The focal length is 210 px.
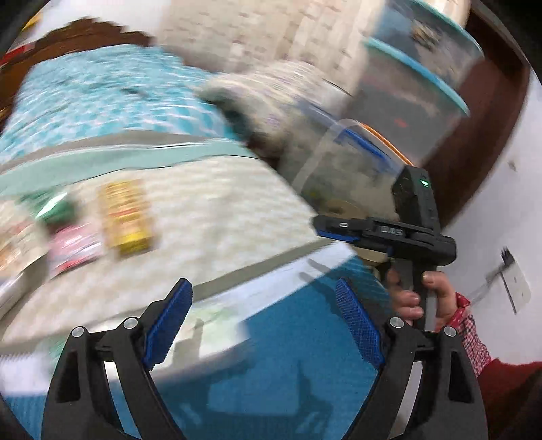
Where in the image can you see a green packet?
[56,210]

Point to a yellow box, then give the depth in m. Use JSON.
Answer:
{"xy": [127, 217], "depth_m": 0.224}

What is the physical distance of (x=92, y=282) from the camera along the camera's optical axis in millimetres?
168

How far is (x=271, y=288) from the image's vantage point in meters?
0.265

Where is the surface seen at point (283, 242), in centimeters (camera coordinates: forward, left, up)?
(34.0, -2.9, -2.5)

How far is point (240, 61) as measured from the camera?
111.7 cm

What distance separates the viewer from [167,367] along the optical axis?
14.8 cm

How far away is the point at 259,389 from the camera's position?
165mm

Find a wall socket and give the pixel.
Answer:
(514,281)

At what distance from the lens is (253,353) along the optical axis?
194 millimetres

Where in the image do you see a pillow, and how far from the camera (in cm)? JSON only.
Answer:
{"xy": [271, 91], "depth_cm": 57.3}

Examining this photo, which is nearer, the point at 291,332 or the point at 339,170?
the point at 291,332

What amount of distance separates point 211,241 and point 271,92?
1.796 ft

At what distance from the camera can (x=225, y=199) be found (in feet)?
1.180

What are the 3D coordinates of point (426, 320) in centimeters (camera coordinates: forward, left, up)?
(16.8, -18.7, -10.8)

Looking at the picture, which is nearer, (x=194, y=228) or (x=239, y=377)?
(x=239, y=377)

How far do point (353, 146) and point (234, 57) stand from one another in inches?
49.67

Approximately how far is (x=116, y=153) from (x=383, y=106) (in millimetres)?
681

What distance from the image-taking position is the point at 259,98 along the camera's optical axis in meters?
0.554

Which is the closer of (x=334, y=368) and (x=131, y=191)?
(x=334, y=368)

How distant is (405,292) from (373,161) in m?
0.380

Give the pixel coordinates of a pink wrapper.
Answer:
(73, 244)
